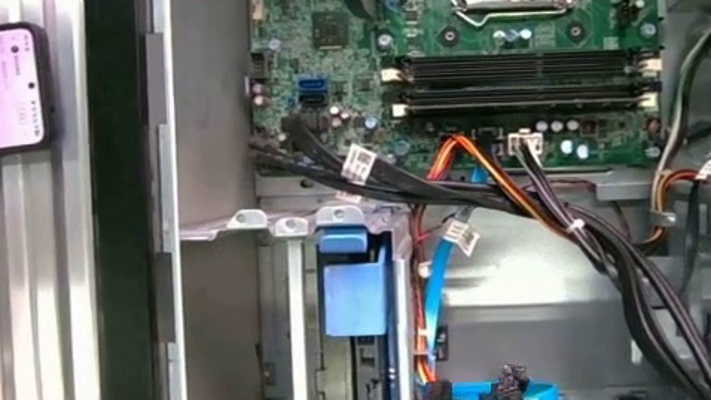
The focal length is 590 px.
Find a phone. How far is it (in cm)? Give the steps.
Location: (6, 70)
Edge pixels: (6, 26), (6, 153)
Apparent size = 153 − 26 = 127 px
True size ≈ 8.0 cm
Depth = focal length × true size ÷ apparent size = 590 × 8.0 ÷ 127 = 37.2 cm
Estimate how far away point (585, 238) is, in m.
0.294
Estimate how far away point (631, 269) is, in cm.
27.7
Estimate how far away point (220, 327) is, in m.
0.301
